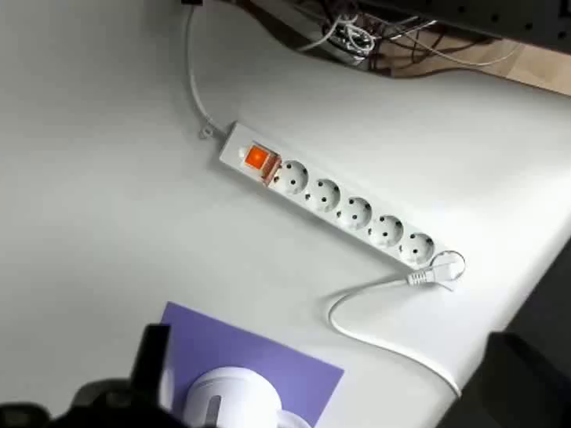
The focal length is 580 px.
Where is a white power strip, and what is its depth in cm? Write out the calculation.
Position in the image: (269, 163)
Edge pixels: (227, 140), (434, 255)
Span in the image = sqrt((434 - 227)**2 + (255 - 140)**2) = 237 px
True span ~ 28.3 cm
Depth = focal length * true span / span in the image = 580 * 28.3 / 237 = 69.3 cm
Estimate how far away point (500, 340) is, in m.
0.15
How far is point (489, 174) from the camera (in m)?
0.66
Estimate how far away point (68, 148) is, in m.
0.71
